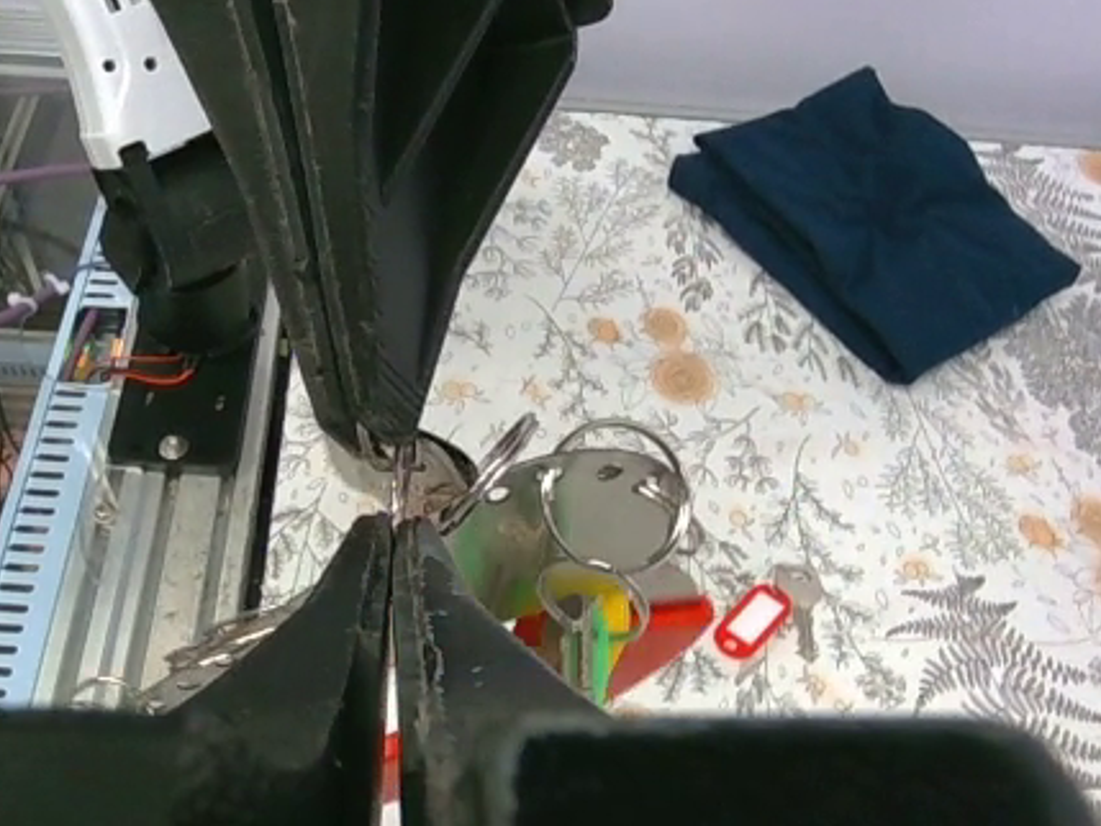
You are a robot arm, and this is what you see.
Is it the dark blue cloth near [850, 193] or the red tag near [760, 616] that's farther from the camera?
That would be the dark blue cloth.

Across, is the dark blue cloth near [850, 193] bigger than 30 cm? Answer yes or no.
No

